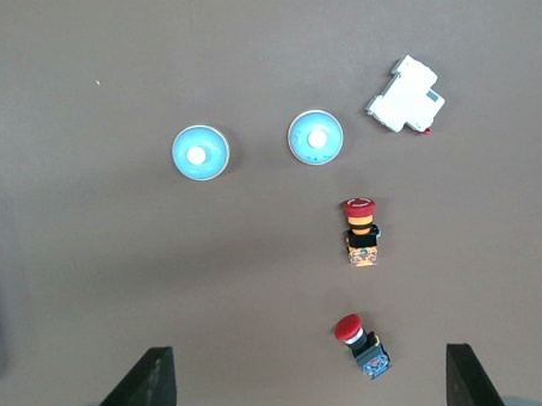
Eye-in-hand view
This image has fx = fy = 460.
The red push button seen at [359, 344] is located 0.434 m from the end effector's fingertips.
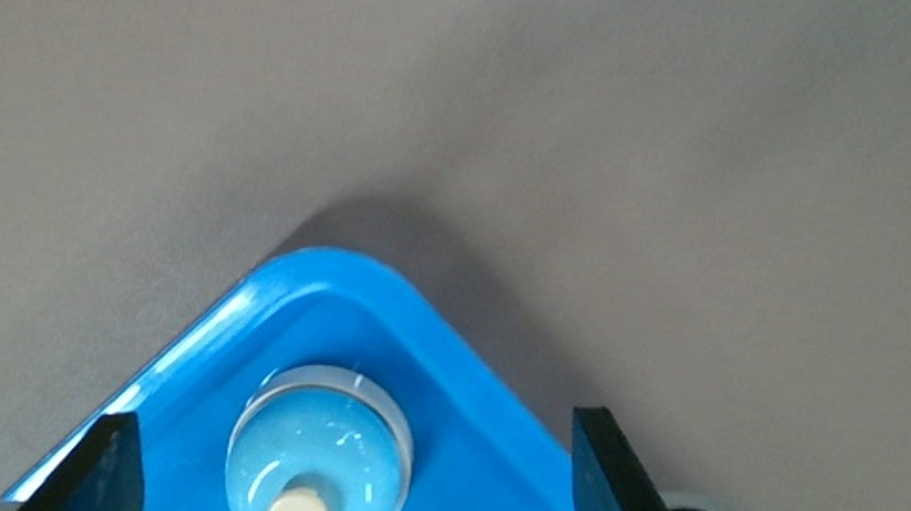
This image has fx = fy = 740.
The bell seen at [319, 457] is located 0.077 m from the end effector's fingertips.
